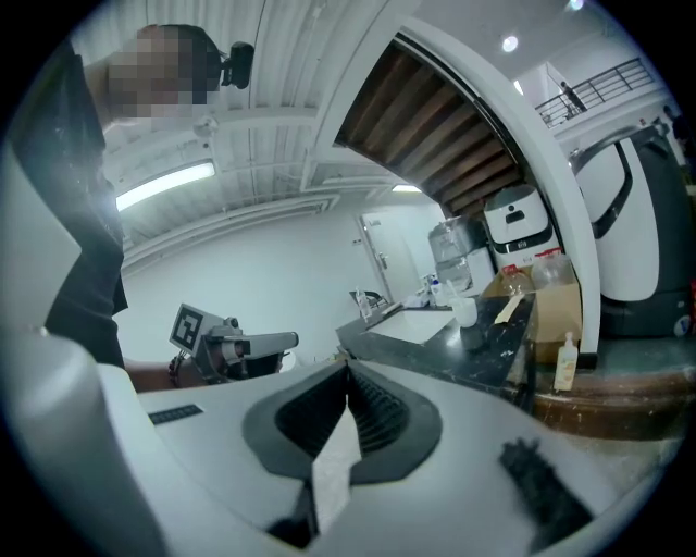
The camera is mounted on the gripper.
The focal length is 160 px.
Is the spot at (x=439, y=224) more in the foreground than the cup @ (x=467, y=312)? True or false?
false

